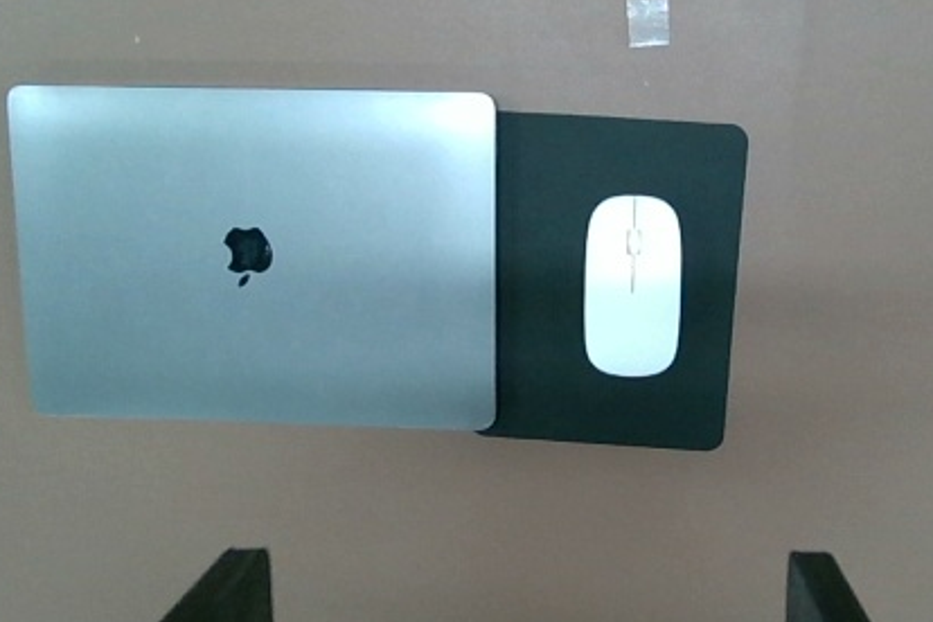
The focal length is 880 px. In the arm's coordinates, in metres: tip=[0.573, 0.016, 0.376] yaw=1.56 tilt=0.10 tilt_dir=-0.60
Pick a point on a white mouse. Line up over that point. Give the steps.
White mouse: pixel (632, 244)
Spot straight below the gripper: (603, 239)
Offset right in the image ≈ 0.017 m
Offset up in the image ≈ -0.003 m
Image right, in the arm's axes = (cos(yaw), sin(yaw)) = (cos(1.56), sin(1.56)) = (0.011, 1.000)
Image up, in the arm's axes = (-sin(yaw), cos(yaw)) = (-1.000, 0.011)
Move = offset right × image right + offset up × image up = 0.017 × (0.011, 1.000) + (-0.003) × (-1.000, 0.011) = (0.003, 0.017) m
Goal = tip + move = (0.573, 0.016) + (0.003, 0.017) = (0.576, 0.033) m
Distance to move = √(0.003² + 0.017²) = 0.017 m
Lined up already (within 0.02 m)? 0.017 < 0.02, so yes
